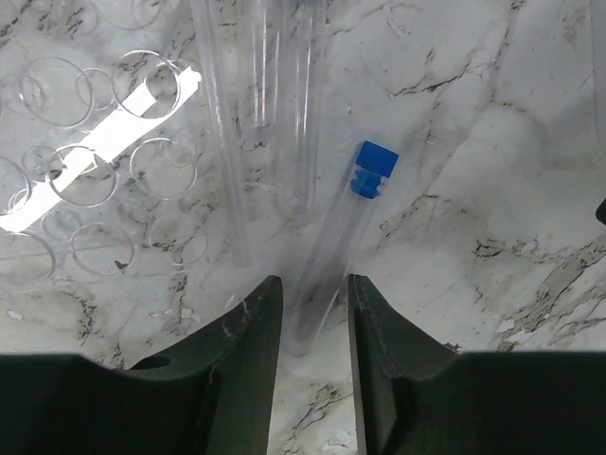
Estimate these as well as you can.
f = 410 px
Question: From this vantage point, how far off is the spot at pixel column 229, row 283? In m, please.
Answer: About 0.151 m.

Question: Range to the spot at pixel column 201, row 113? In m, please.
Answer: That's 0.130 m.

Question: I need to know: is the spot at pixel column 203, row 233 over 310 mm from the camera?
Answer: Nope

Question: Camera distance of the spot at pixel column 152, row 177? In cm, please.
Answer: It's 13.5 cm away.

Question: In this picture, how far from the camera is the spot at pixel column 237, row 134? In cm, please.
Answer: Looks like 13.3 cm.

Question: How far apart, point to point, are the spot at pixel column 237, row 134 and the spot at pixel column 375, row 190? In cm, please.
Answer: They're about 5.0 cm apart.

